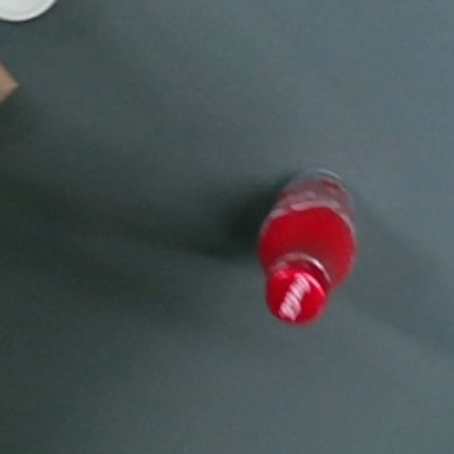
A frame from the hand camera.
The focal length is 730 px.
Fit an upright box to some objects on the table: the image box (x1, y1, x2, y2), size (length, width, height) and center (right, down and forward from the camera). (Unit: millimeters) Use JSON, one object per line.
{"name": "red bottle", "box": [258, 171, 356, 324], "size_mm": [46, 42, 187], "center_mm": [48, 0, 410]}

